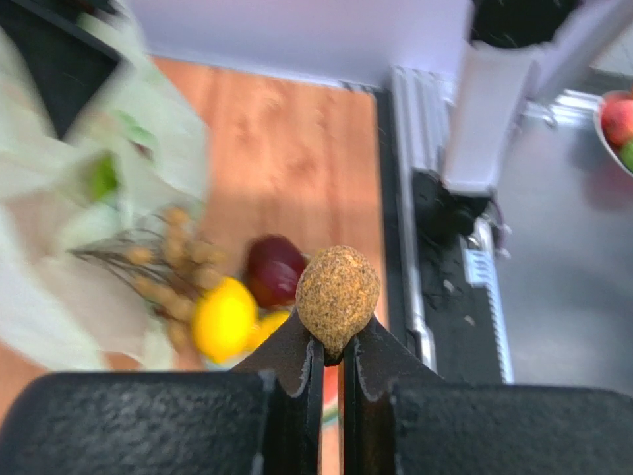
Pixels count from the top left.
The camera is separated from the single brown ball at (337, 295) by 9.2 cm.
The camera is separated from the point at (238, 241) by 55.1 cm.
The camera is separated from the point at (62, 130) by 30.7 cm.
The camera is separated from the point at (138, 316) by 47.3 cm.
